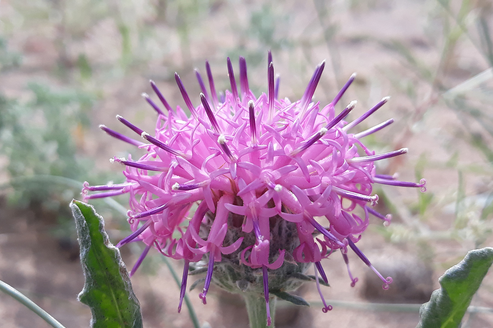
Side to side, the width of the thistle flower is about 50 mm.
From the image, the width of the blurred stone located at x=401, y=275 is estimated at 19 mm.
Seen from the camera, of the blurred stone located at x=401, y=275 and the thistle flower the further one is the blurred stone.
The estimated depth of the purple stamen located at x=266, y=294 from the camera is 84 mm.
